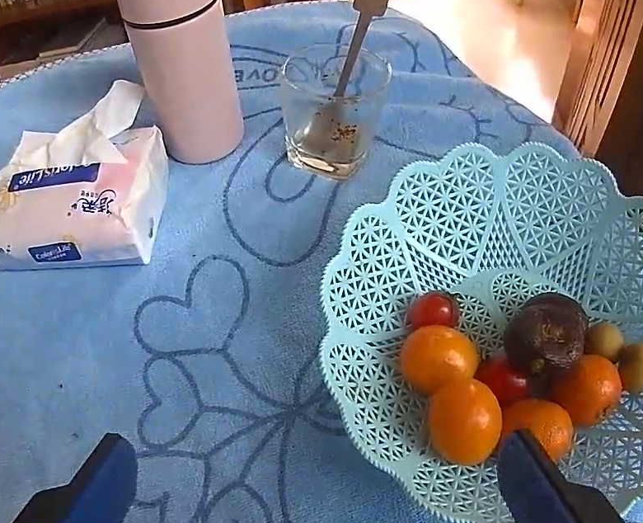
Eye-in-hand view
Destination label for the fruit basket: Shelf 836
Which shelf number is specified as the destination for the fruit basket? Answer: The specified destination for the fruit basket is Shelf 836.
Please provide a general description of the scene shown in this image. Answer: A table is covered with a blue cloth decorated with heart and flower outlines. A perforated light blue basket holding assorted fruit stands on the right, while a soft pack of tissues, a pale pink bottle and a clear glass with a utensil in it are placed toward the back. Two dark gripper fingers are visible along the lower part of the view.
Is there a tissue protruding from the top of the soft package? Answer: Yes, a white tissue is protruding from the top of the package.
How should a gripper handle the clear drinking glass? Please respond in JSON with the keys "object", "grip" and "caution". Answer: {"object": "clear drinking glass", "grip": "Hold the sides gently and evenly while keeping the glass upright.", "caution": "The glass is breakable and has a utensil standing in it, so move slowly and avoid striking the utensil."}
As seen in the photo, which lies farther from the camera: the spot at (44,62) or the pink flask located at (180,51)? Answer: the spot at (44,62)
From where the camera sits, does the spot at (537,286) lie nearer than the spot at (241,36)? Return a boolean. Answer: true
